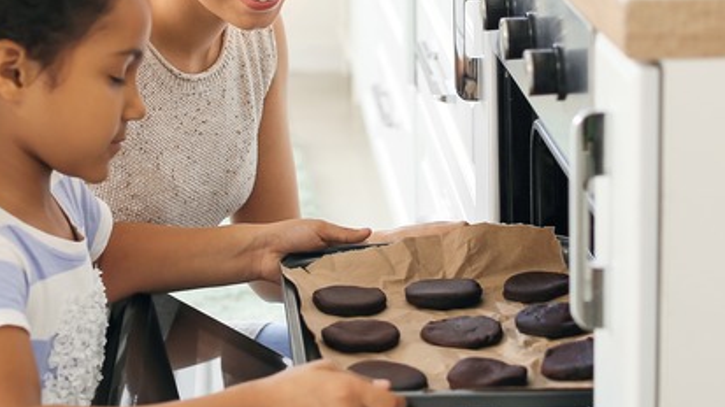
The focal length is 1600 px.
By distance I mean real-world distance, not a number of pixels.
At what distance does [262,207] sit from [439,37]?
1.15 ft

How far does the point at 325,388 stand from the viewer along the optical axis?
1141mm

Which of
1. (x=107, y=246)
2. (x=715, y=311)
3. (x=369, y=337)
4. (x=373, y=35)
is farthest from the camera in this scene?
(x=373, y=35)

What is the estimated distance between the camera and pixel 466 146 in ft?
6.29

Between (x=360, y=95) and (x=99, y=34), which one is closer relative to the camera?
(x=99, y=34)

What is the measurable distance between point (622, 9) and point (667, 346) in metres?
0.21

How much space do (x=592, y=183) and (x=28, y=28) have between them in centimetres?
47

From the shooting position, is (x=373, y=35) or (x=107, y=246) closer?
(x=107, y=246)

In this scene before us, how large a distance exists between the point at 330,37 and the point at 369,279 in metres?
3.48

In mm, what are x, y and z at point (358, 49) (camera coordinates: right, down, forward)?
(-9, -391, 4064)

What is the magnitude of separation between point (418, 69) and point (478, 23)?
829 millimetres

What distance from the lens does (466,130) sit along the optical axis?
190 centimetres

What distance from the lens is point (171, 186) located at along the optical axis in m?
1.81

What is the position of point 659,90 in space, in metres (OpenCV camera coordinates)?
(0.18, -0.07, 0.94)

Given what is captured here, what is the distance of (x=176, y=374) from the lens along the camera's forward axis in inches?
55.4

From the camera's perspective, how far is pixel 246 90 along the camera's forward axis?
1.90 metres

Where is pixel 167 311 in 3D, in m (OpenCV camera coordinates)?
(-0.18, 0.10, 1.52)

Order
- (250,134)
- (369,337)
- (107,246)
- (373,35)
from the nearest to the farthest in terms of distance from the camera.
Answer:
(369,337) < (107,246) < (250,134) < (373,35)

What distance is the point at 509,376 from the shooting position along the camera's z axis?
1150 mm

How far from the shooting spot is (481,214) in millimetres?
1772

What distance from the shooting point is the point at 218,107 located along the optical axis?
1836mm

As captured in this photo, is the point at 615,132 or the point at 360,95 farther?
the point at 360,95

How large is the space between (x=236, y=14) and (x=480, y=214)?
0.35 m
